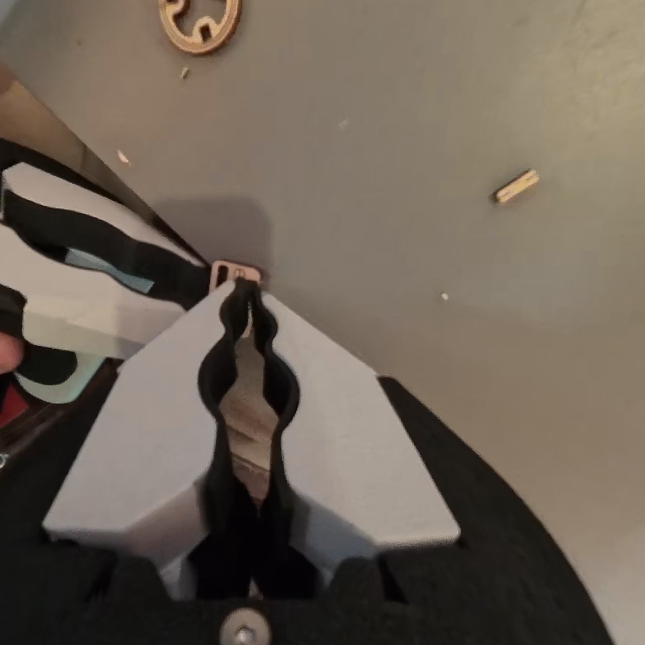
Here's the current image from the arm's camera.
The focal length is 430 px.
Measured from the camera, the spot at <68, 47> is 137 mm away.
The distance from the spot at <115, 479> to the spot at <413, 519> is 48 mm.
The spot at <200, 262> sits 154 mm from the camera.
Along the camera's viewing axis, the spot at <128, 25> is 133 mm out.
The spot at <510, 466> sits 163 mm from the camera.
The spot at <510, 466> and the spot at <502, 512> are 100 mm apart.
